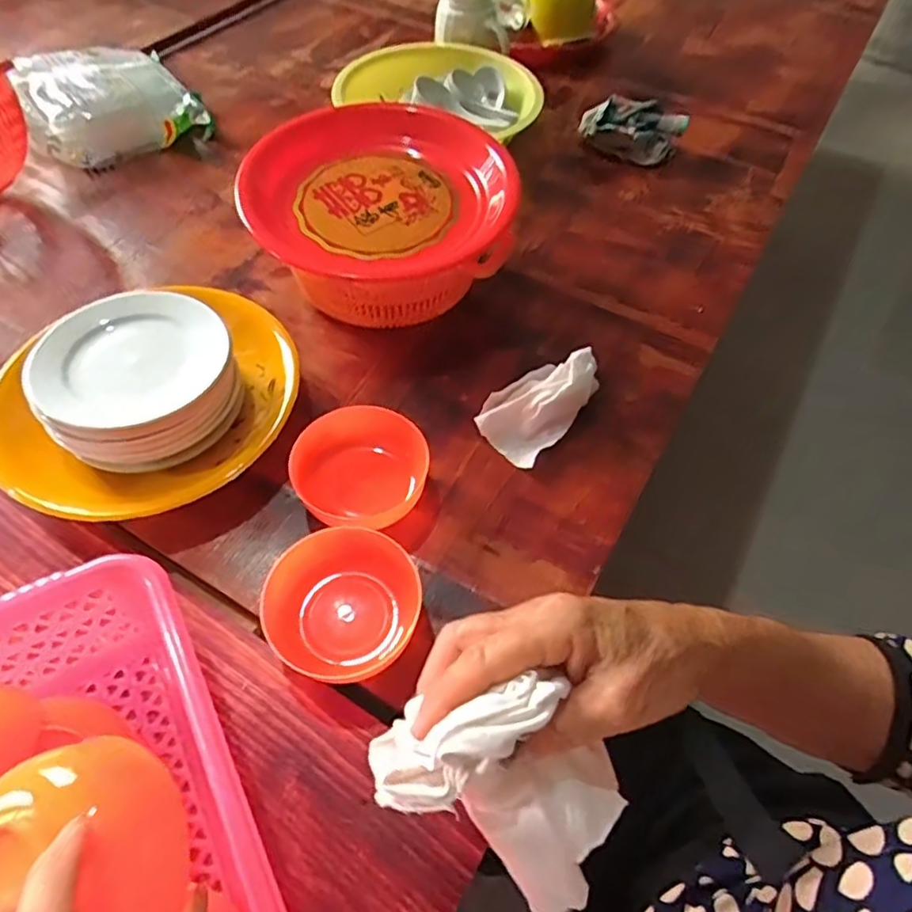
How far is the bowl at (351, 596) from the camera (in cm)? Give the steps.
Opposite edges: (259, 605), (422, 605)
Physical size ≈ 11.3 cm
Size in the image = 422 − 259 = 163 px
Focal length ≈ 620 px
Distance from the camera = focal length × physical size / size in the image = 620 × 11.3 / 163 = 43.0 cm
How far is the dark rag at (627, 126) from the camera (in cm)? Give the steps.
Opposite edges: (582, 114), (674, 148)
Physical size ≈ 12.3 cm
Size in the image = √((674 − 582)² + (148 − 114)²) = 98 px
Distance from the camera = focal length × physical size / size in the image = 620 × 12.3 / 98 = 77.8 cm
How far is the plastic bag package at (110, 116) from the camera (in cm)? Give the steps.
Opposite edges: (23, 116), (212, 116)
Physical size ≈ 23.8 cm
Size in the image = 212 − 23 = 189 px
Distance from the camera = focal length × physical size / size in the image = 620 × 23.8 / 189 = 78.1 cm
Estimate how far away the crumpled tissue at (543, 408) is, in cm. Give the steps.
Opposite edges: (493, 448), (592, 350)
Physical size ≈ 12.0 cm
Size in the image = √((592 − 493)² + (448 − 350)²) = 139 px
Distance from the camera = focal length × physical size / size in the image = 620 × 12.0 / 139 = 53.5 cm
